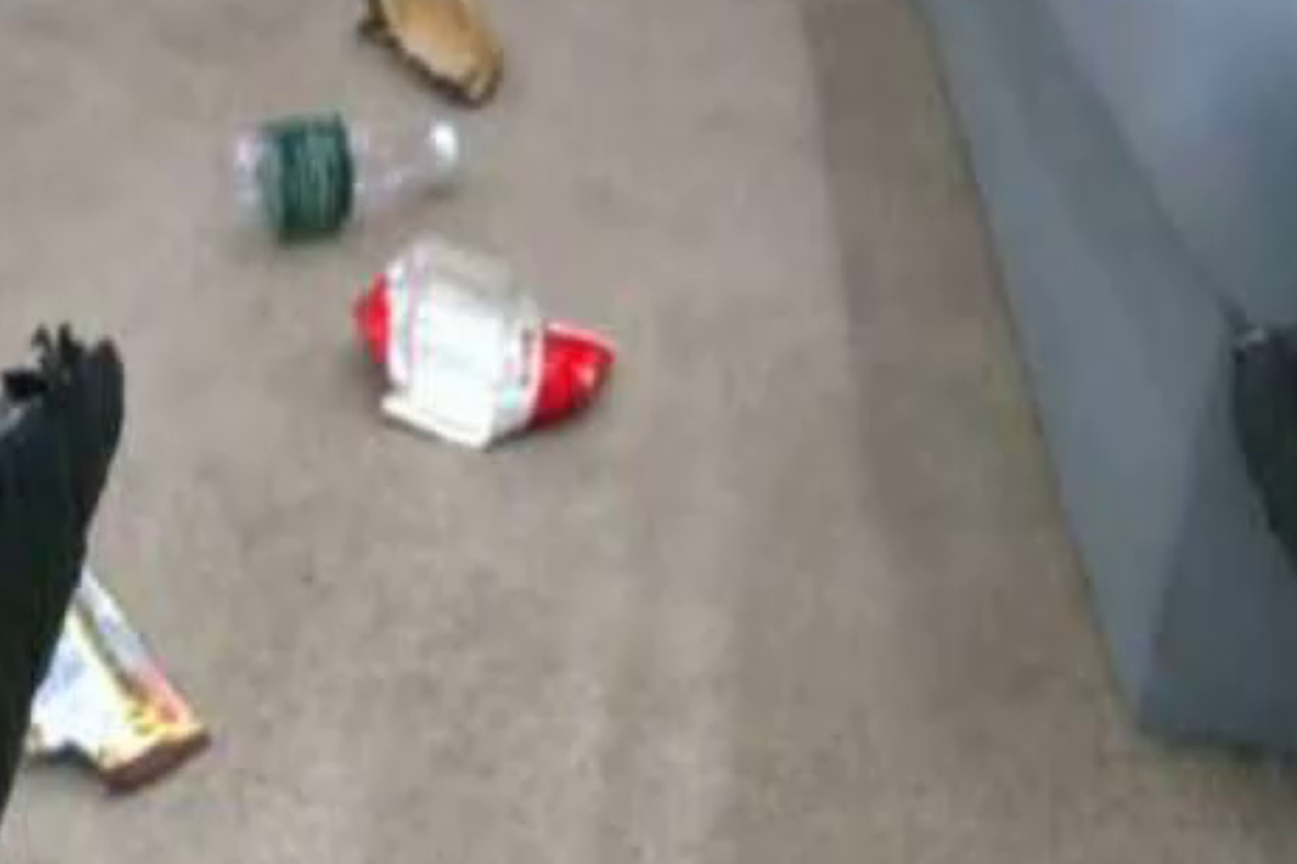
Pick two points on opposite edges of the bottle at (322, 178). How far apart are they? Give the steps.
True size ~ 16.8 cm
Edges: (237, 178), (454, 178)
Size in the image = 454 - 237 = 217 px
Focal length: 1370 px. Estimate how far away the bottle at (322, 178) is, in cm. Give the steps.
Depth = focal length * true size / size in the image = 1370 * 16.8 / 217 = 106.1 cm
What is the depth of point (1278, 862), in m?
0.610
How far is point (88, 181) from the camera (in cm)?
106.0
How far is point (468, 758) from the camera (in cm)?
64.0
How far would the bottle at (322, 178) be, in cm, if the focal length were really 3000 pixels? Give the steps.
Depth = focal length * true size / size in the image = 3000 * 16.8 / 217 = 232.3 cm
